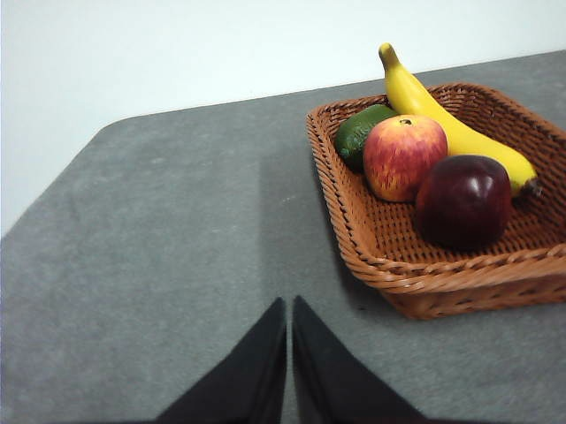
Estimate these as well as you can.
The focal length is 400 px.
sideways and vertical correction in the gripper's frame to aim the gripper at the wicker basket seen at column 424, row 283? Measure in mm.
The gripper should go 68 millimetres to the right and 34 millimetres down.
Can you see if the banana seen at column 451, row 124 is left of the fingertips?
no
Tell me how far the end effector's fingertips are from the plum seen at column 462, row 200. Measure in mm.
The gap is 191 millimetres.
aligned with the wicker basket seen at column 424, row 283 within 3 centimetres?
no
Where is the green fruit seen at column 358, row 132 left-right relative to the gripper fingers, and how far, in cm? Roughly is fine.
About 6 centimetres to the right.
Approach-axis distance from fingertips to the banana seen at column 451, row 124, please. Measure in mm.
269 millimetres in the pointing direction.
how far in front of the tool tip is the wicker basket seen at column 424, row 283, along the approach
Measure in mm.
Around 74 millimetres forward.
